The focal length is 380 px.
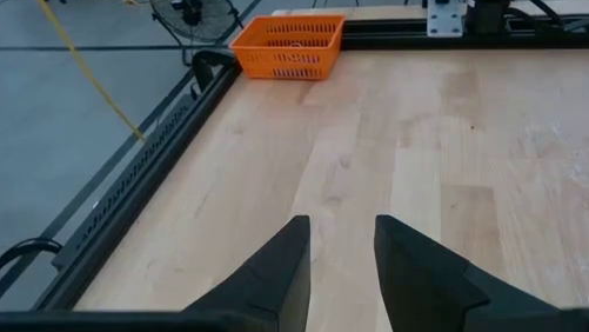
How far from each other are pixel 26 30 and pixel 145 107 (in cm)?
250.1

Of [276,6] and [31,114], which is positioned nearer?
[31,114]

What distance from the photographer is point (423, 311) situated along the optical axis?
0.071 meters

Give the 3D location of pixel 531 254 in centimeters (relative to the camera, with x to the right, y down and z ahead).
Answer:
(19.1, 7.2, 30.1)

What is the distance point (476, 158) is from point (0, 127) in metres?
2.927

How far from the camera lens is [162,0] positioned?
2.457 m

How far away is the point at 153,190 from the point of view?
0.421 metres

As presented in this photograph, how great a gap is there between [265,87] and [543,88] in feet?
1.196

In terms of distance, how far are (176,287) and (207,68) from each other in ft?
1.244

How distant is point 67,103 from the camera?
8.396ft

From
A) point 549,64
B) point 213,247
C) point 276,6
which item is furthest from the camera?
point 276,6

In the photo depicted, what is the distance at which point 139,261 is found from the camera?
0.356m

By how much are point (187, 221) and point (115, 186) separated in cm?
10.3

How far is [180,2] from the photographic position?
2432mm

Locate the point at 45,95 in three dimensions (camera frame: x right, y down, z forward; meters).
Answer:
(-1.747, -0.491, 2.683)

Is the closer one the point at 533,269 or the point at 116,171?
the point at 533,269

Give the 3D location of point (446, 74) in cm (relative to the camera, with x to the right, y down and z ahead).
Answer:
(20.7, -12.4, 51.1)

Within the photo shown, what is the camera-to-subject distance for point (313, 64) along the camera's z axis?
1.731 ft

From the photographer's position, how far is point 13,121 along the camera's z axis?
247.7 cm

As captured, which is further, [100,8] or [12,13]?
[12,13]

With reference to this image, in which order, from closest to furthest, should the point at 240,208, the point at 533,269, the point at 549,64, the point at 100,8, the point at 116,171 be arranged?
the point at 533,269 → the point at 240,208 → the point at 549,64 → the point at 116,171 → the point at 100,8

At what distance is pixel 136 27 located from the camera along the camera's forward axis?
339.5 cm

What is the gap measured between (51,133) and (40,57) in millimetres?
1377
